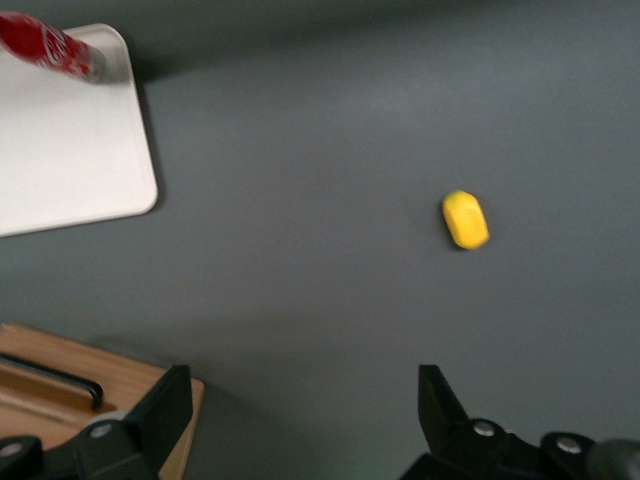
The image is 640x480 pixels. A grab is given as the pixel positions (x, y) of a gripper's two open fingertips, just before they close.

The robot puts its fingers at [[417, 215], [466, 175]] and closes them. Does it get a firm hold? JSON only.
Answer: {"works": false, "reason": "slips"}

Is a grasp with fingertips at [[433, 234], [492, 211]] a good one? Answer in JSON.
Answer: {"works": true}

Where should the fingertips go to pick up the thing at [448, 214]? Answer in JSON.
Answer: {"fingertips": [[433, 210], [490, 230]]}

